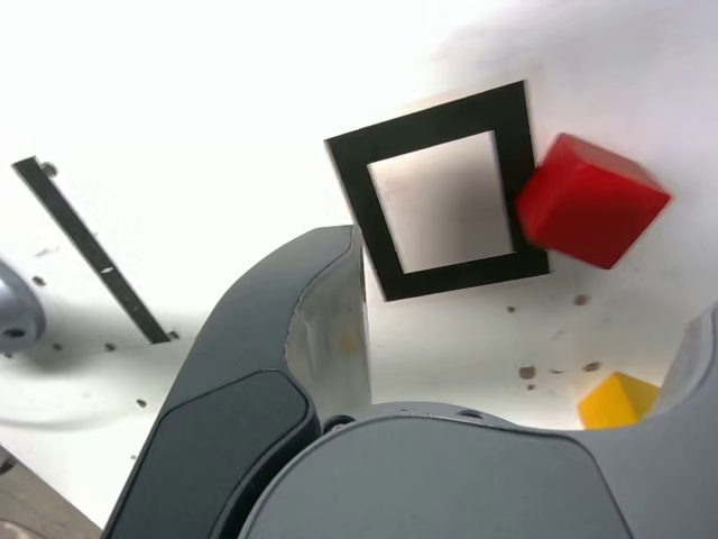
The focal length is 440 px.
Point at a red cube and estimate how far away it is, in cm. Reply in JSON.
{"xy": [589, 201], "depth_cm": 17.8}
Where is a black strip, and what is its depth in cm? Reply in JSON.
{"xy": [28, 168], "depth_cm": 26.1}
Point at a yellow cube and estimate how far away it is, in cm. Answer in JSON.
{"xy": [624, 398], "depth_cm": 26.4}
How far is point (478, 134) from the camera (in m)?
0.209
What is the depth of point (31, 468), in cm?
49.5
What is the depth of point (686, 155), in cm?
19.9
